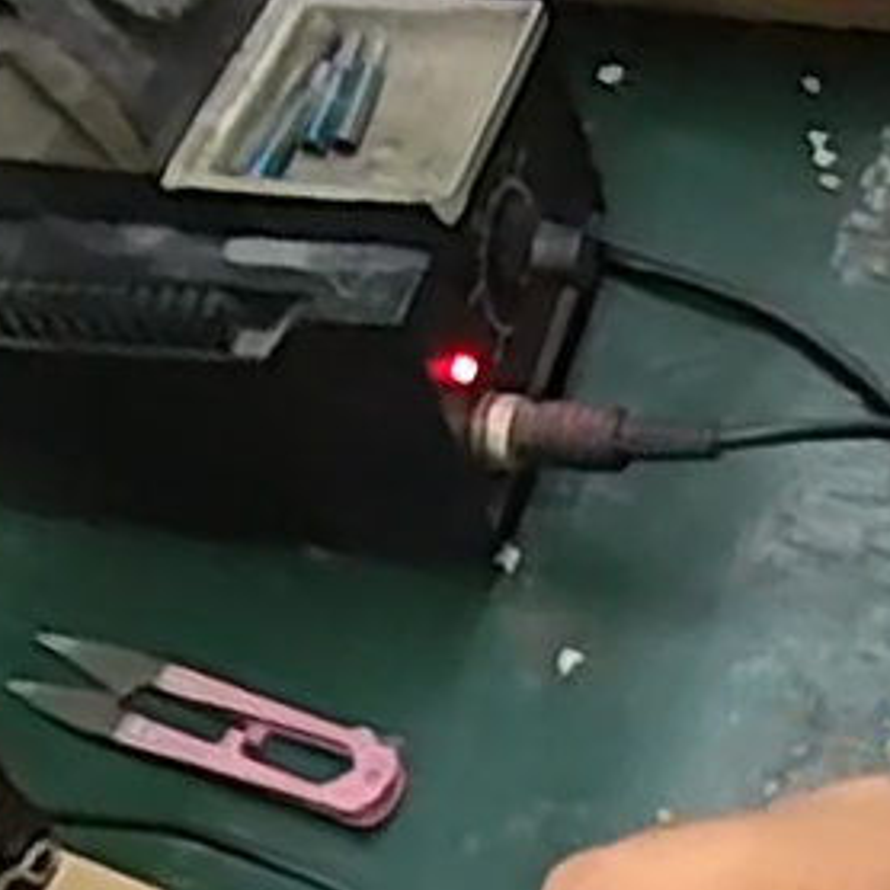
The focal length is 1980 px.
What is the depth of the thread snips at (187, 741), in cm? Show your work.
Edge pixels: (12, 681), (395, 813)
True span ≈ 9.5 cm
Span in the image = √((395 − 12)² + (813 − 681)²) = 405 px
Distance = focal length × true span / span in the image = 1980 × 9.5 / 405 = 46.4 cm
